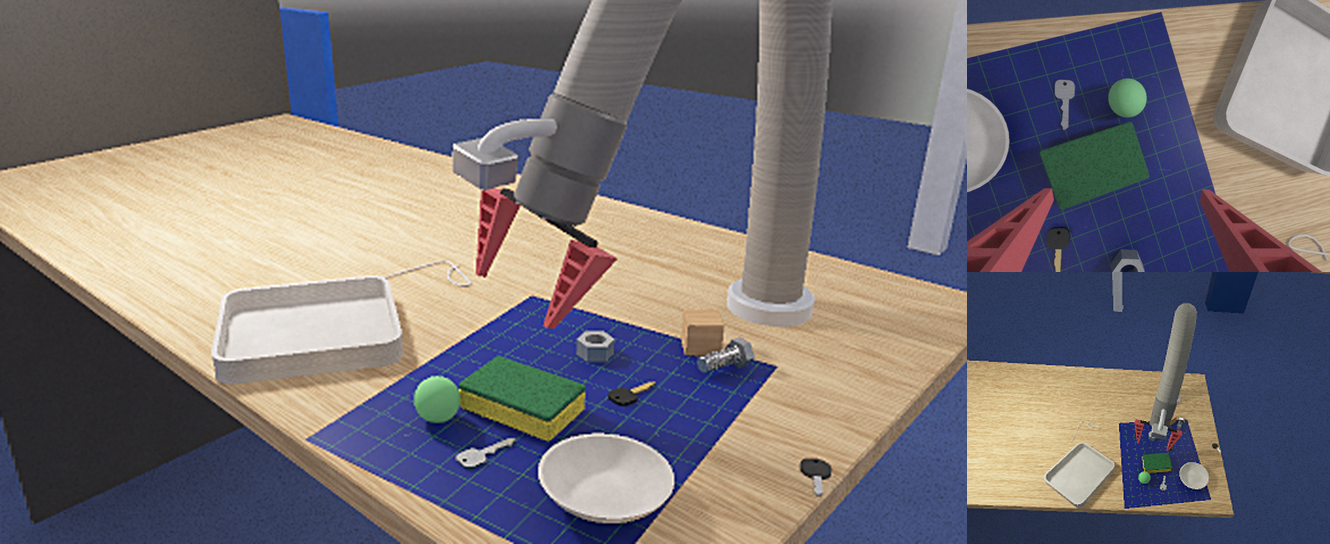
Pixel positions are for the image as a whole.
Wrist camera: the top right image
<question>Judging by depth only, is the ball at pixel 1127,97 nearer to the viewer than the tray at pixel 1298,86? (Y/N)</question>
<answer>Y</answer>
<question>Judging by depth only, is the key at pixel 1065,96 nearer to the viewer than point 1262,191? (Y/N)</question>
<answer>Y</answer>
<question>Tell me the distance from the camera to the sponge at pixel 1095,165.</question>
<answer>18.2 centimetres</answer>
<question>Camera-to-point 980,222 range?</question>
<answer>18.0 centimetres</answer>
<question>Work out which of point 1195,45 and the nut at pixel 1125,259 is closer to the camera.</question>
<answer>the nut at pixel 1125,259</answer>
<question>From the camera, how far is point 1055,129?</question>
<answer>19.6 centimetres</answer>
